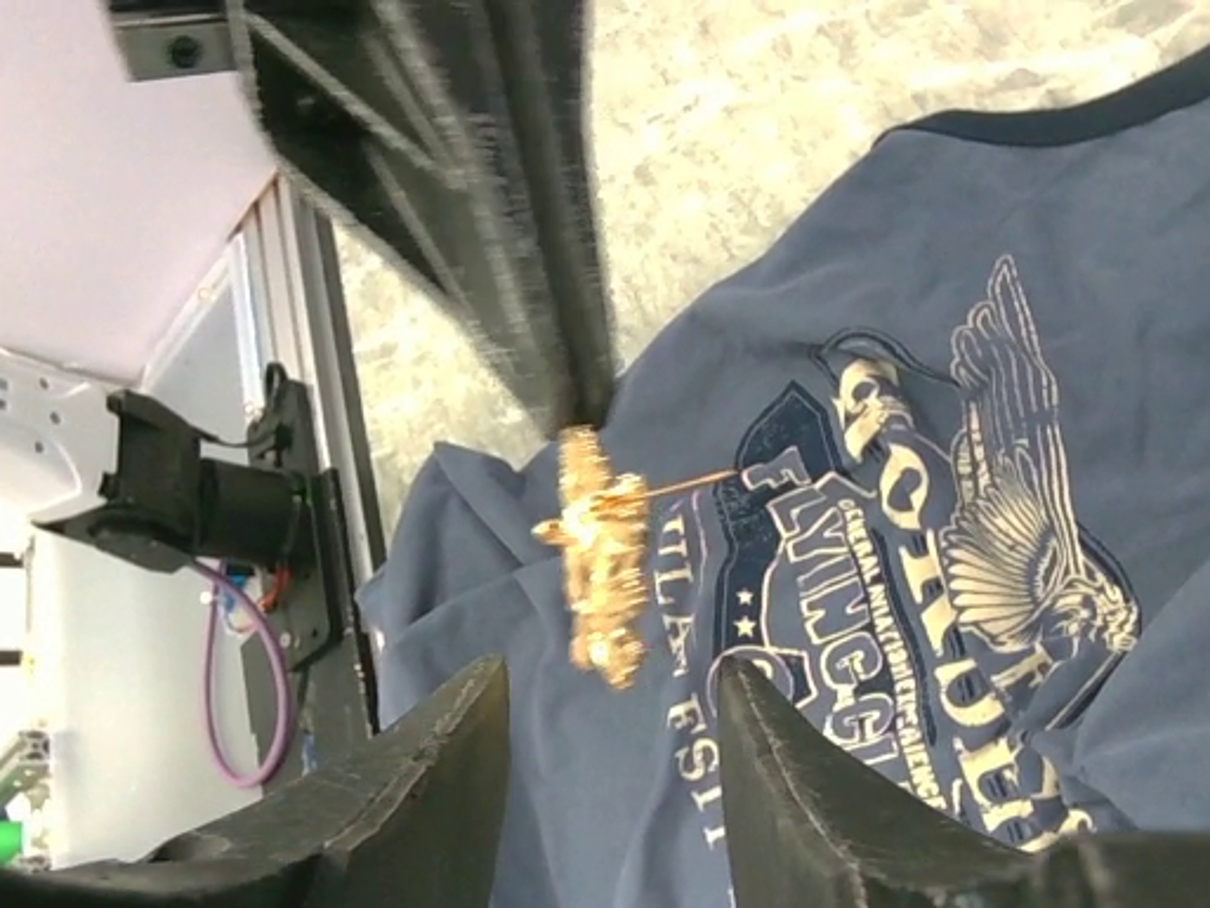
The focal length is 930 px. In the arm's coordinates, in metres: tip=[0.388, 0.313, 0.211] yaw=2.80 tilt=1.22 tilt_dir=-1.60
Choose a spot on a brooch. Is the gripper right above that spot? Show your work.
Brooch: at (607, 569)
Where the gripper would land: (1008, 727)
Error right in the image ~ 0.013 m (measured in the arm's xy plane; from this camera angle, the point appears left of the landing spot)
Error up in the image ~ 0.013 m
Image right, in the arm's axes = (cos(yaw), sin(yaw)) = (cos(2.80), sin(2.80)) = (-0.942, 0.335)
Image up, in the arm's axes = (-sin(yaw), cos(yaw)) = (-0.335, -0.942)
Move = error right * image right + error up * image up = 0.013 * (-0.942, 0.335) + 0.013 * (-0.335, -0.942) = (-0.017, -0.008) m
Target = tip + move = (0.388, 0.313) + (-0.017, -0.008) = (0.371, 0.305) m
Length of the move = sqrt((-0.017)**2 + (-0.008)**2) = 0.019 m
Lined up (within 0.02 m)? 0.019 < 0.02, so yes
